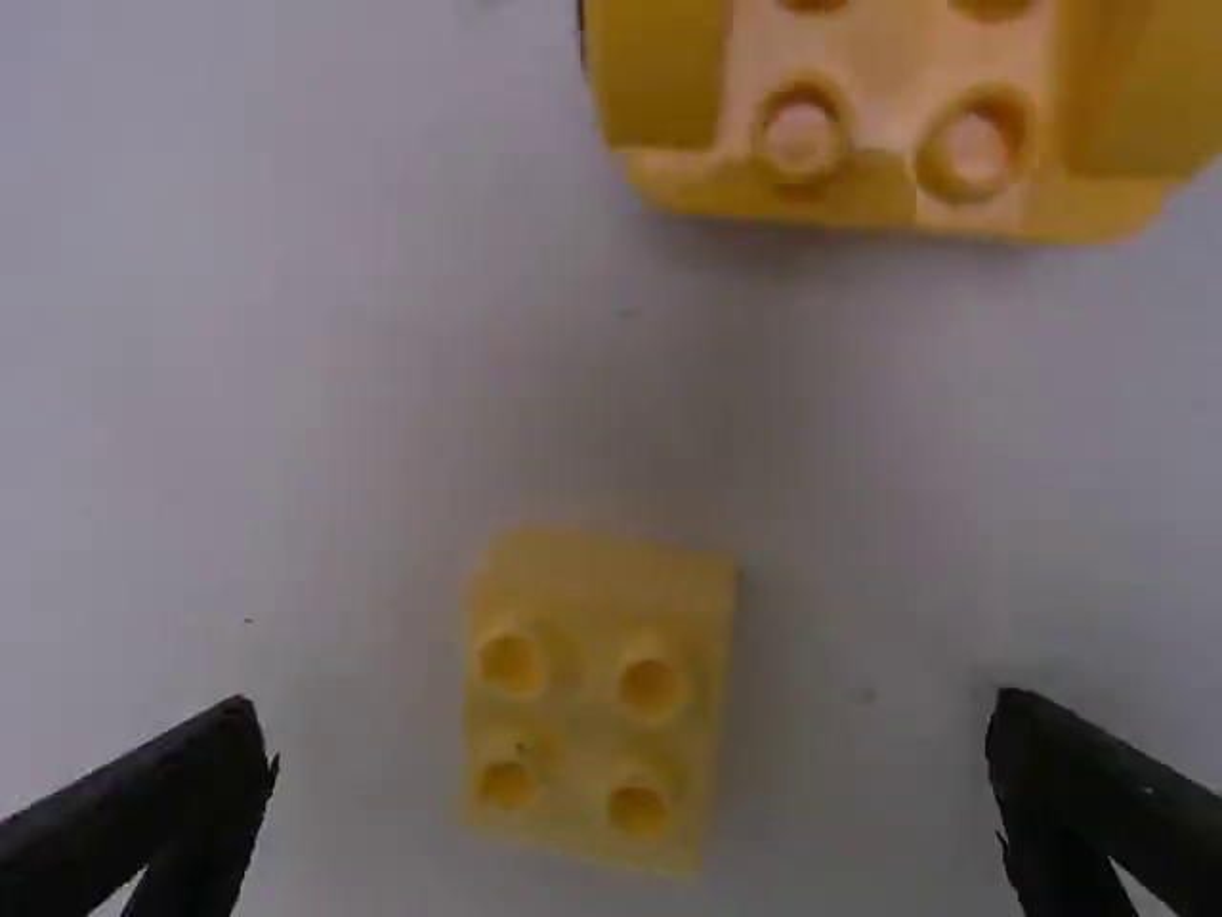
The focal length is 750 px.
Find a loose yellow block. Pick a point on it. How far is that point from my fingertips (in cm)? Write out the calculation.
Where the fingertips would meet: pixel (631, 736), depth ≈ 9.5 cm
Loose yellow block: pixel (602, 738), depth ≈ 8.9 cm
Forward = object depth − fingertip depth = 8.9 − 9.5 = -0.6 cm
Right of the fingertips ≈ -0.3 cm
Down from the fingertips ≈ -0.2 cm
Total distance = √(forward² + right² + down²) = √((-0.6)² + (-0.3)² + (-0.2)²) = 0.7 cm
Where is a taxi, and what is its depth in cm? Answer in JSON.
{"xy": [881, 190], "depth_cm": 7.1}
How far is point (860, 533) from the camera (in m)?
0.10
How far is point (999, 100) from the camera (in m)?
0.06
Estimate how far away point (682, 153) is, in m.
0.07
